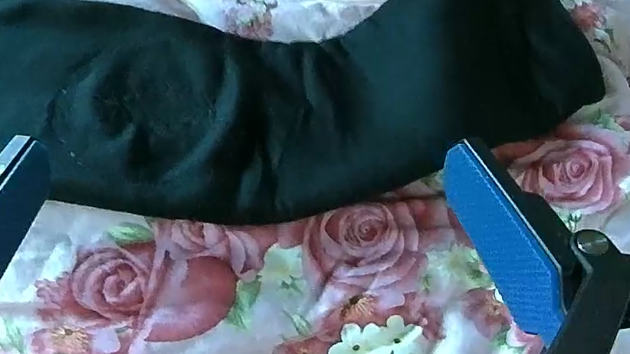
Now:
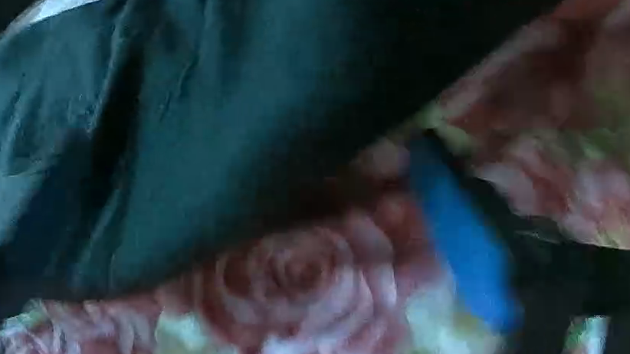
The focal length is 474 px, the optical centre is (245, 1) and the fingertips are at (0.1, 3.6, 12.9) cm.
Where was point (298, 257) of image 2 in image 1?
[368, 222]
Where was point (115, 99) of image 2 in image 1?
[243, 103]
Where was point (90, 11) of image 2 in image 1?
[190, 28]
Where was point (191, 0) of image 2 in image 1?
[287, 62]
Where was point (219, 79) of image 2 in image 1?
[337, 129]
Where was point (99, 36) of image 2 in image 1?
[210, 54]
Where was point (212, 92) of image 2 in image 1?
[333, 135]
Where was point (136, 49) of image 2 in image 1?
[254, 80]
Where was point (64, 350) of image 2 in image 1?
[167, 266]
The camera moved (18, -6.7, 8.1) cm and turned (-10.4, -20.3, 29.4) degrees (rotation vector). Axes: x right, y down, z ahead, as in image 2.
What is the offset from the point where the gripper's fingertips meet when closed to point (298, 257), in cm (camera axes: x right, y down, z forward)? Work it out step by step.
In image 1: (368, 222)
Lens distortion: too large to triangulate
Depth by eye: about 13.5 cm
Right of the camera: about 1.7 cm
Down from the camera: about 8.2 cm
Offset = (right, down, depth) - fingertips = (1.7, 8.2, 13.5) - (0.1, 3.6, 12.9) = (1.6, 4.6, 0.6) cm
Between the fingers? no
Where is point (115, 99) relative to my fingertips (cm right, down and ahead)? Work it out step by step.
In image 1: (243, 103)
Lens distortion: small
Corrected for the turn = (243, 103) rotated by (10.4, 20.3, -29.4) degrees = (442, -34)
Shift in x = 442 - 115 = 327 px
Pixels from centre = 442 - 245 = 197 px
Depth = (focal length * move right - pixels from centre * move ahead) / shift = (474 * 18 - 197 * 8.1) / 327 = (8532 - 1595.7) / 327 = 6936.3 / 327 = 21.2 cm
Right of the camera: about -6.1 cm
Down from the camera: about 4.5 cm
Offset = (right, down, depth) - fingertips = (-6.1, 4.5, 21.2) - (0.1, 3.6, 12.9) = (-6.2, 0.9, 8.3) cm
Between the fingers? no
